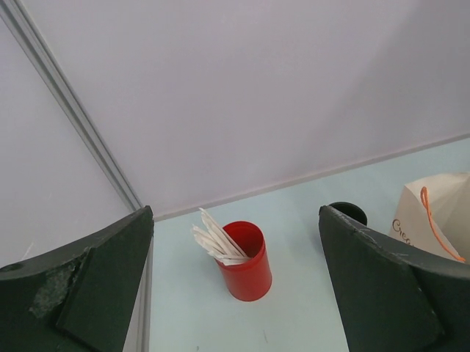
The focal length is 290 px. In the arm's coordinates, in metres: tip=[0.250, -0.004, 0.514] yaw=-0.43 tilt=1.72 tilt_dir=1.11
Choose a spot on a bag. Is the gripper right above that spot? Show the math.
Bag: at (431, 220)
Where the gripper would land: below the picture
Gap right in the picture ≈ 0.225 m
Gap up in the picture ≈ 0.155 m
Picture right, in the arm's axes = (cos(yaw), sin(yaw)) = (cos(-0.43), sin(-0.43)) = (0.909, -0.417)
Picture up, in the arm's axes = (-sin(yaw), cos(yaw)) = (0.417, 0.909)
Move = gap right × picture right + gap up × picture up = 0.225 × (0.909, -0.417) + 0.155 × (0.417, 0.909) = (0.269, 0.047) m
Goal = tip + move = (0.250, -0.004) + (0.269, 0.047) = (0.519, 0.043) m
Distance to move = √(0.269² + 0.047²) = 0.273 m
Lined up (within 0.02 m)? 0.273 ≥ 0.02, so no
